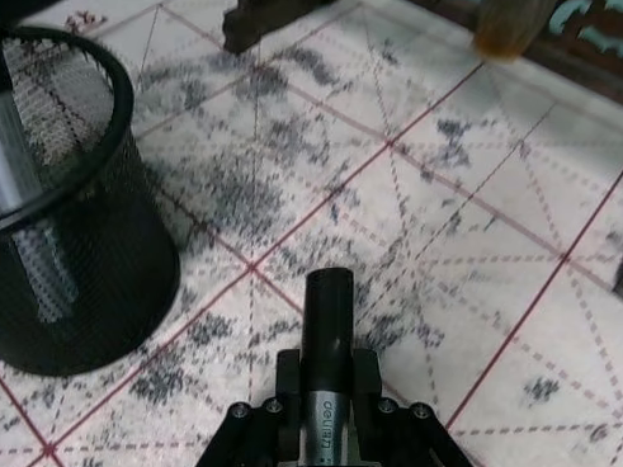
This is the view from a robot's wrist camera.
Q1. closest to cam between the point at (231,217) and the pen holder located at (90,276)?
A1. the pen holder located at (90,276)

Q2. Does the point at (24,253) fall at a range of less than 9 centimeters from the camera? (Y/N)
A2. N

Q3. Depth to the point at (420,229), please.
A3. 23.2 centimeters

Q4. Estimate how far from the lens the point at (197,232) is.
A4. 22.7 centimeters

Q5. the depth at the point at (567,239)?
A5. 23.1 centimeters

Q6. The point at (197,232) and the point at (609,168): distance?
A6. 21.0 centimeters

